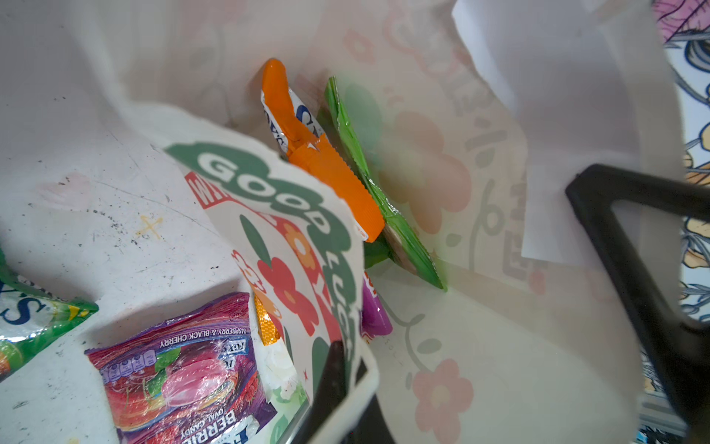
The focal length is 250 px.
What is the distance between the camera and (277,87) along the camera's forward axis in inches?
6.55

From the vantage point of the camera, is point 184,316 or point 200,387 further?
point 184,316

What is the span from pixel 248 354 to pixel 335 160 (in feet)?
0.78

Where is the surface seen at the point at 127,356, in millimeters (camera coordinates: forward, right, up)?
(221, -194, -119)

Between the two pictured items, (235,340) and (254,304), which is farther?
(254,304)

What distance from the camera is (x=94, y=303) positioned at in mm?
222

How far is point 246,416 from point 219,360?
72 millimetres

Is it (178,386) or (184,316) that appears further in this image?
(184,316)

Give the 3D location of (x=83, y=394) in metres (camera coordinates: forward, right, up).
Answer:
(0.215, -0.227, -0.146)

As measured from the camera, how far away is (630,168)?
0.09 metres

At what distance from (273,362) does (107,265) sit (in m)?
0.21

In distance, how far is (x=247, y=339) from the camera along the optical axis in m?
0.28

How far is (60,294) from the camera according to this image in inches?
8.37

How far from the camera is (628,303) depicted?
89 millimetres

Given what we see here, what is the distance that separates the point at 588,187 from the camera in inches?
3.91

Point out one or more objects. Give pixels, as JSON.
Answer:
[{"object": "orange packet", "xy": [326, 173]}]

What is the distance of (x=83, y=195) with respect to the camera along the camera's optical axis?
0.23 metres

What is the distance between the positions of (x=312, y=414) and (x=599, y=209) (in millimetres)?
121
